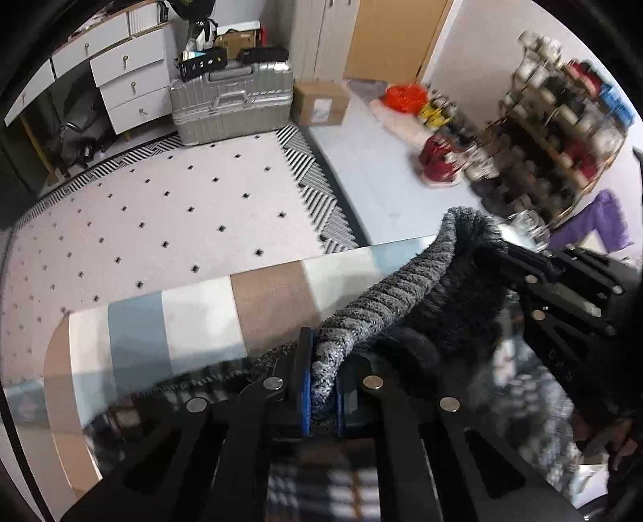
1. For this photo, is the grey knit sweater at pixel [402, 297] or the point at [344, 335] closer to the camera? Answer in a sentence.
Between the point at [344, 335] and the grey knit sweater at pixel [402, 297], the nearer to the camera turns out to be the point at [344, 335].
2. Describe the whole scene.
Black gripper jaws hold a thick grey knitted item above a surface with beige, white and blue blocks of colour. Behind it are a pale rug with small dark marks and a patterned border, a silver suitcase and white drawers. Shoes fill a rack on the right, with more shoes on the floor nearby.
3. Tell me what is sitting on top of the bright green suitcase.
The suitcase is silver-grey rather than green, and dark items and a cardboard box are on top of it.
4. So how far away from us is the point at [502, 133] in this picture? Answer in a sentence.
The camera sees the point at [502, 133] at a depth of 0.883 m.
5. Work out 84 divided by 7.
84 divided by 7 is 12.
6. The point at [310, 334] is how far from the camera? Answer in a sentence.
Measured from the camera, the point at [310, 334] is 0.110 m away.
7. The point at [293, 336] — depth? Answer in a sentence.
The point at [293, 336] appears at a camera distance of 0.207 m.
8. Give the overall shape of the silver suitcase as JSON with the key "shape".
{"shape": "rectangular box with rounded corners"}
